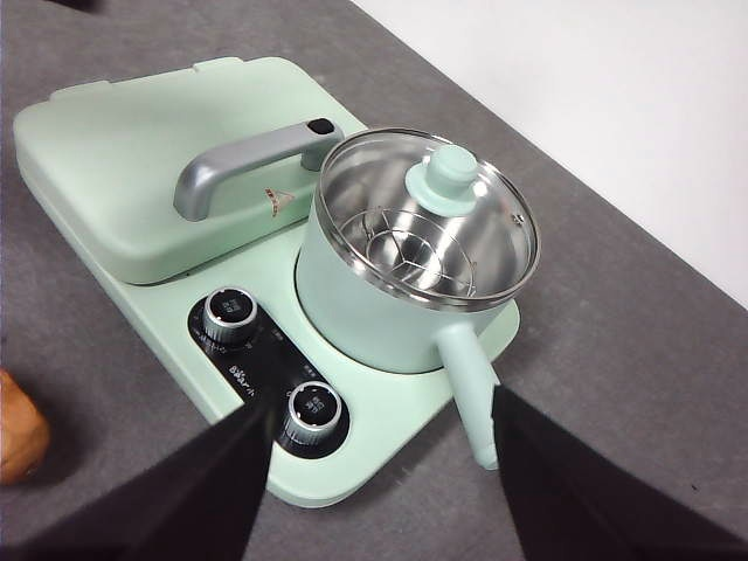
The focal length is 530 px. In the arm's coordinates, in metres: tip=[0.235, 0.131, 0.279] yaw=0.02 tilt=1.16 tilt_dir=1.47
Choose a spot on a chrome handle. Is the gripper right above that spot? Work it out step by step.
Chrome handle: pixel (251, 164)
Spot straight below the gripper: below the image
Error right in the image ≈ -0.062 m
Error up in the image ≈ 0.241 m
Image right, in the arm's axes = (cos(yaw), sin(yaw)) = (cos(0.02), sin(0.02)) = (1.000, 0.020)
Image up, in the arm's axes = (-sin(yaw), cos(yaw)) = (-0.020, 1.000)
Move = error right · image right + error up · image up = -0.062 · (1.000, 0.020) + 0.241 · (-0.020, 1.000) = (-0.067, 0.240) m
Goal = tip + move = (0.235, 0.131) + (-0.067, 0.240) = (0.168, 0.371) m
Length of the move = √((-0.067)² + 0.240²) = 0.249 m
Lined up (within 0.02 m)? 0.249 ≥ 0.02, so no
